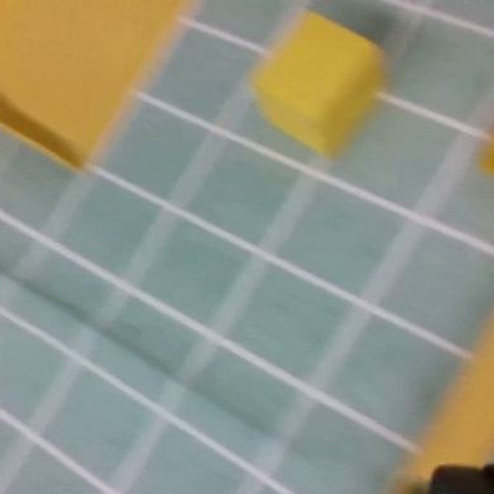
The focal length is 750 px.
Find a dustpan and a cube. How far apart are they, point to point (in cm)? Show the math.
Dustpan: at (21, 52), depth ≈ 37.1 cm
Cube: at (316, 82), depth ≈ 28.2 cm
Offset across the image ≈ 13.3 cm
Depth offset = 37.1 − 28.2 = 8.9 cm
Total distance = √(offset across the image² + depth offset²) = √(13.3² + 8.9²) = 16.0 cm
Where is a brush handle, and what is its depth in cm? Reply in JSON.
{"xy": [485, 391], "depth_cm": 25.8}
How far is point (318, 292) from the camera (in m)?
0.300
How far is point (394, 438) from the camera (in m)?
0.280
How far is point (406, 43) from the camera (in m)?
0.310
